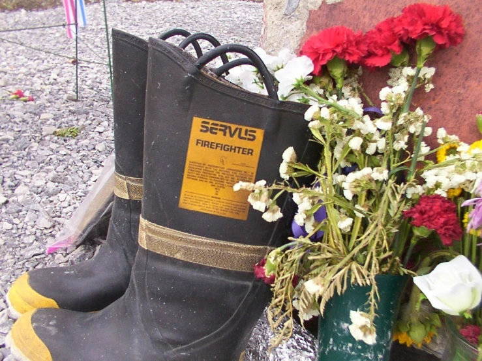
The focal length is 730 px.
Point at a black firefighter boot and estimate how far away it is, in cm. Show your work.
Location: (187, 224)
Opposite edges: (127, 360), (260, 60)
Size in the image = √((260 − 127)² + (360 − 60)²) = 328 px
True size ≈ 34.8 cm
Depth = focal length × true size / size in the image = 730 × 34.8 / 328 = 77.5 cm
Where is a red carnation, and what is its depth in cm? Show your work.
Location: (430, 25)
Opposite edges: (394, 19), (464, 30)
Size in the image = √((464 − 394)² + (30 − 19)²) = 71 px
True size ≈ 7.2 cm
Depth = focal length × true size / size in the image = 730 × 7.2 / 71 = 74.0 cm
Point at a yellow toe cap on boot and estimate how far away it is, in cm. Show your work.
Location: (26, 298)
Opposite edges: (8, 292), (58, 307)
Size in the image = √((58 − 8)² + (307 − 292)²) = 52 px
True size ≈ 6.4 cm
Depth = focal length × true size / size in the image = 730 × 6.4 / 52 = 89.8 cm
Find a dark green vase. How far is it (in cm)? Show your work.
Location: (341, 321)
Opposite edges: (318, 360), (407, 276)
Size in the image = √((407 − 318)² + (360 − 276)²) = 122 px
True size ≈ 12.4 cm
Depth = focal length × true size / size in the image = 730 × 12.4 / 122 = 74.2 cm
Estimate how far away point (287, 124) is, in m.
0.745
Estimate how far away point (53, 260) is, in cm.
104.5
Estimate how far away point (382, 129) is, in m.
0.734
